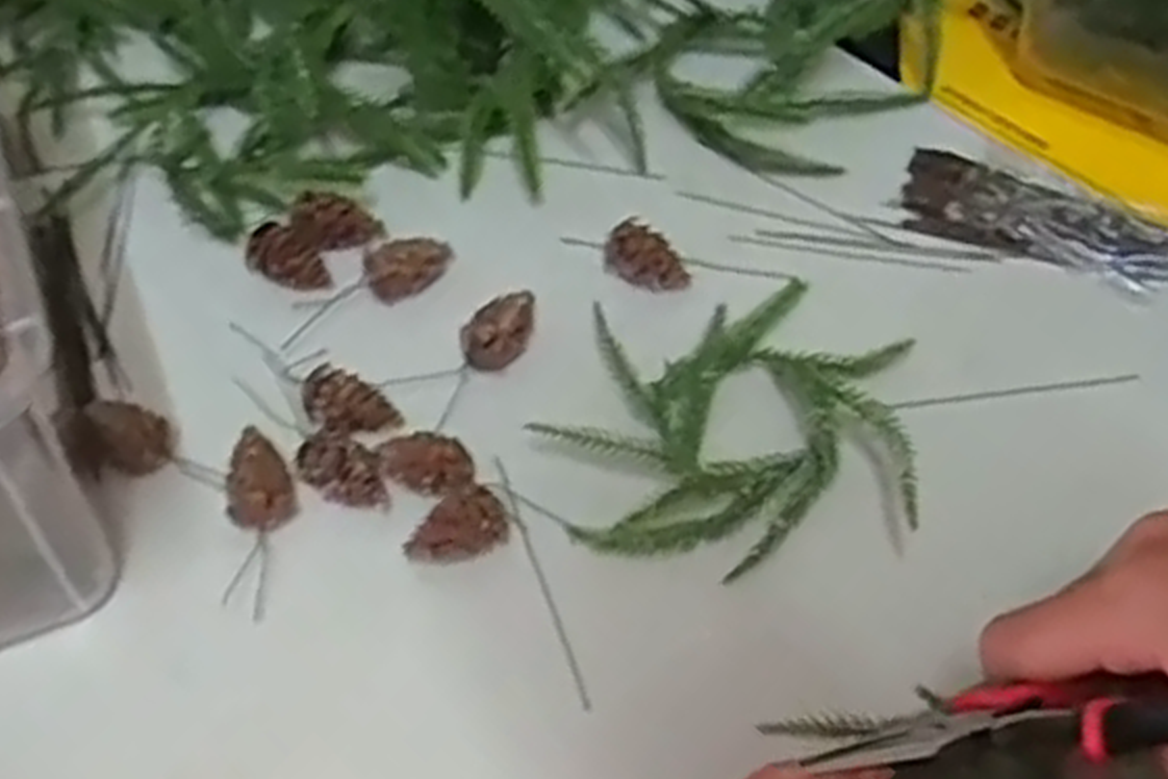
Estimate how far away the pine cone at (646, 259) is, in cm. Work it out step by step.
Endpoints: (608, 232), (687, 288)
Actual span: about 3.9 cm
Span in pixels = sqrt((687 - 608)^2 + (288 - 232)^2) = 97 px
Focal length: about 1270 px
Distance = focal length * actual span / span in pixels = 1270 * 3.9 / 97 = 51.1 cm
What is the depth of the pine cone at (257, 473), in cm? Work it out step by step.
Endpoints: (254, 425), (261, 533)
Actual span: about 3.8 cm
Span in pixels = sqrt((261 - 254)^2 + (533 - 425)^2) = 108 px
Distance = focal length * actual span / span in pixels = 1270 * 3.8 / 108 = 44.7 cm
